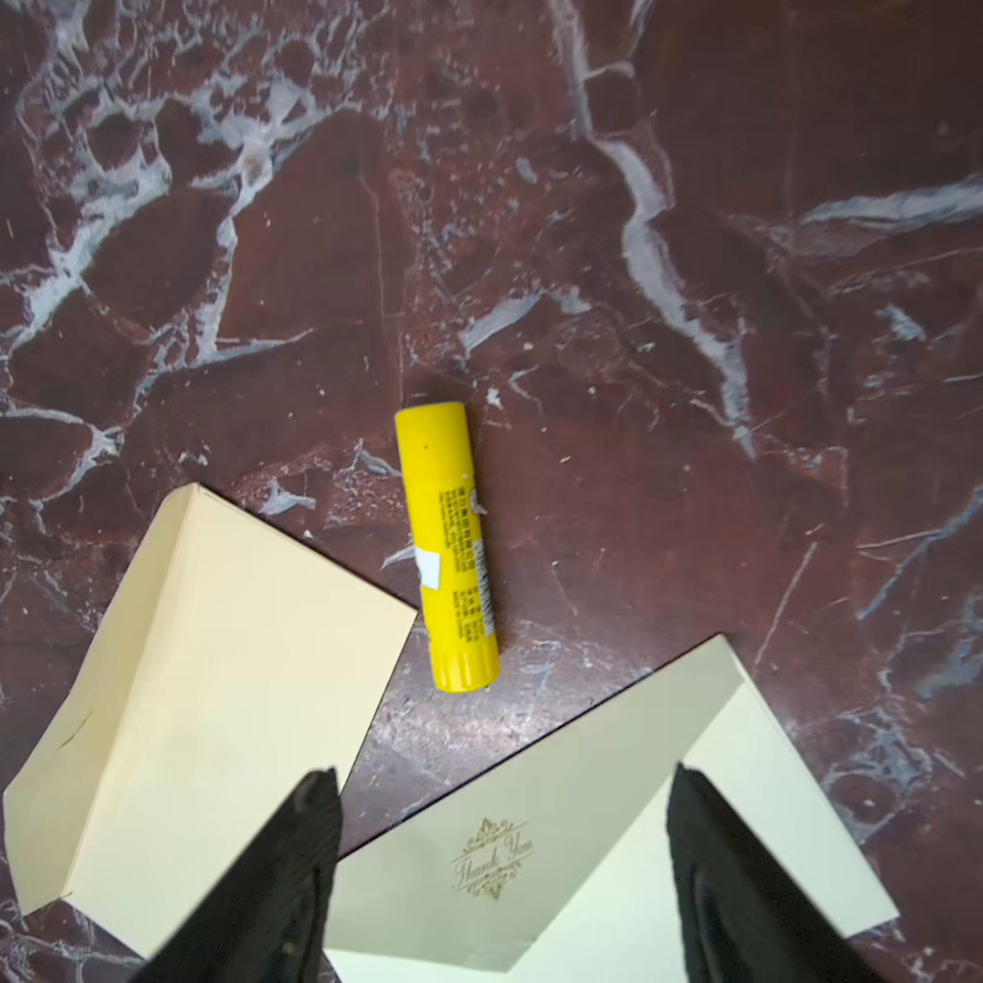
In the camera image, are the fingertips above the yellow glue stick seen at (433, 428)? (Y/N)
N
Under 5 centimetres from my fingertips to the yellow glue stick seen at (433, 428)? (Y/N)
N
